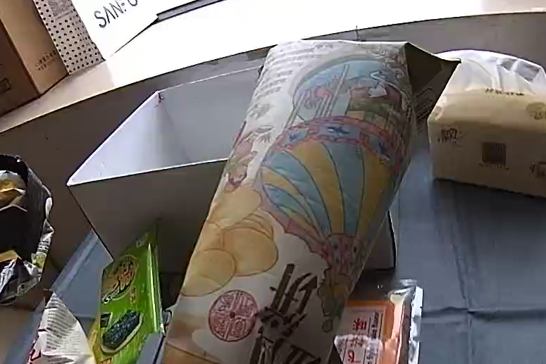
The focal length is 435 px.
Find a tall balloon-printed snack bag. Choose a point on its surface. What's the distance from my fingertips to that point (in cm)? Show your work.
Where the fingertips would meet: pixel (238, 355), depth ≈ 12.9 cm
Tall balloon-printed snack bag: pixel (285, 270), depth ≈ 9.0 cm
Ahead = object depth - fingertip depth = 9.0 - 12.9 = -3.9 cm
Right of the fingertips ≈ 0.9 cm
Down from the fingertips ≈ -2.9 cm
Distance = sqrt(ahead^2 + right^2 + down^2) = sqrt((-3.9)^2 + 0.9^2 + (-2.9)^2) = 4.9 cm
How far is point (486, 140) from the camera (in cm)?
32.9
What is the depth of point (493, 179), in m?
0.348
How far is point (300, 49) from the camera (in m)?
0.119
